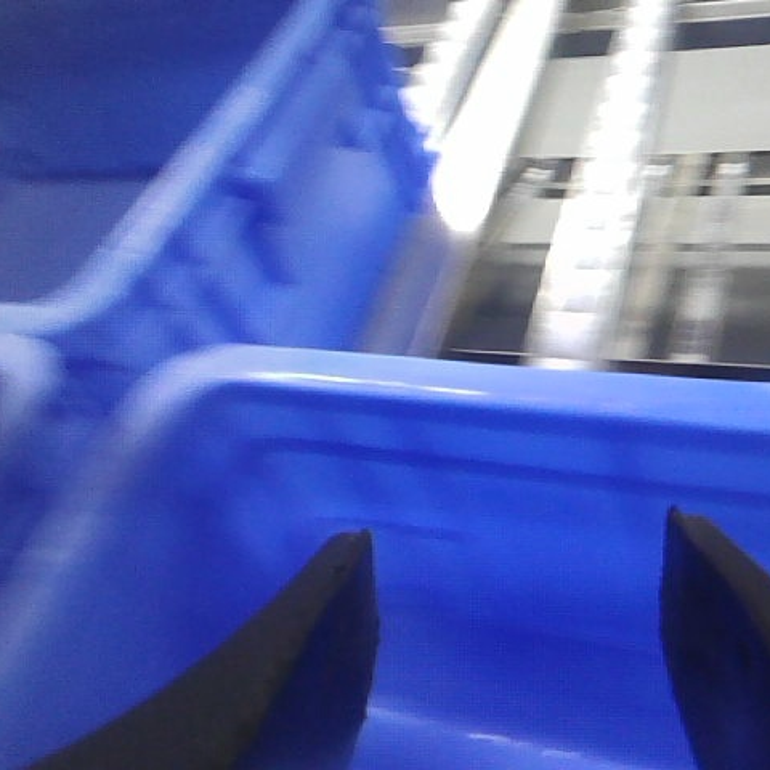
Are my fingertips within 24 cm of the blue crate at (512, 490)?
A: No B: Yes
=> B
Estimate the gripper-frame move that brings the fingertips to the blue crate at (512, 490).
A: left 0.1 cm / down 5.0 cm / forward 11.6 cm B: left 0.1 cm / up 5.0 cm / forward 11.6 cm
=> A
